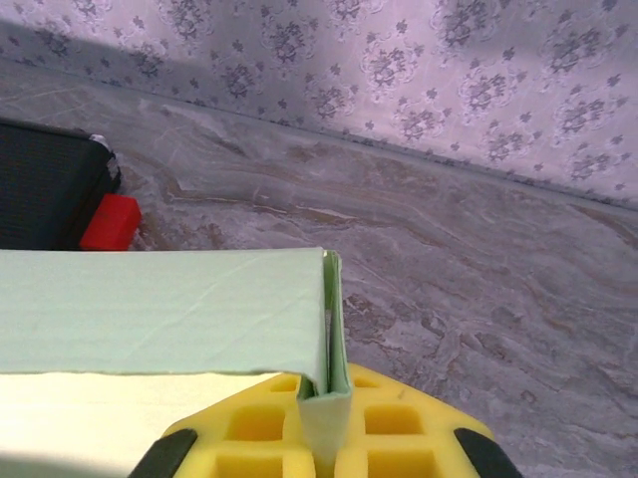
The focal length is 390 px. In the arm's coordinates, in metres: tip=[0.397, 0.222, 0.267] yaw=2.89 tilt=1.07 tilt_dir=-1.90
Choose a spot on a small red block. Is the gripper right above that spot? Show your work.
Small red block: at (116, 219)
Where the gripper would land: (281, 477)
Error right in the image ≈ -0.161 m
Error up in the image ≈ 0.201 m
Image right, in the arm's axes = (cos(yaw), sin(yaw)) = (cos(2.89), sin(2.89)) = (-0.969, 0.249)
Image up, in the arm's axes = (-sin(yaw), cos(yaw)) = (-0.249, -0.969)
Move = error right × image right + error up × image up = -0.161 × (-0.969, 0.249) + 0.201 × (-0.249, -0.969) = (0.106, -0.235) m
Target = tip + move = (0.397, 0.222) + (0.106, -0.235) = (0.503, -0.013) m
Distance to move = √(0.106² + (-0.235)²) = 0.258 m
Lined up (within 0.02 m)? 0.258 ≥ 0.02, so no
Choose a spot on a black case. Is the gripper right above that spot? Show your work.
Black case: at (58, 171)
Where the gripper would land: (281, 477)
Error right in the image ≈ -0.203 m
Error up in the image ≈ 0.220 m
Image right, in the arm's axes = (cos(yaw), sin(yaw)) = (cos(2.89), sin(2.89)) = (-0.969, 0.249)
Image up, in the arm's axes = (-sin(yaw), cos(yaw)) = (-0.249, -0.969)
Move = error right × image right + error up × image up = -0.203 × (-0.969, 0.249) + 0.220 × (-0.249, -0.969) = (0.142, -0.264) m
Target = tip + move = (0.397, 0.222) + (0.142, -0.264) = (0.539, -0.042) m
Distance to move = √(0.142² + (-0.264)²) = 0.300 m
Lined up (within 0.02 m)? 0.300 ≥ 0.02, so no
